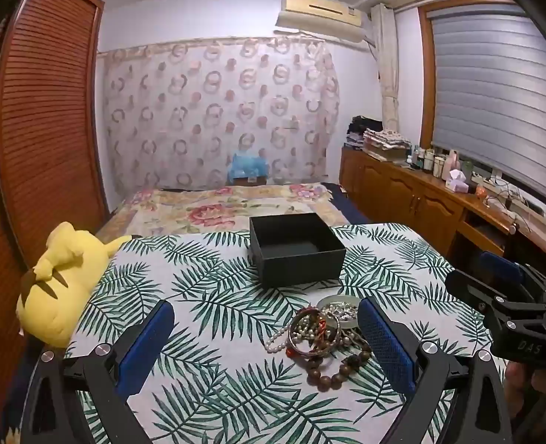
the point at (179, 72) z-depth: 164.0 centimetres.
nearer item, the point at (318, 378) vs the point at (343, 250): The point at (318, 378).
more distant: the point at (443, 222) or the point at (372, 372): The point at (443, 222).
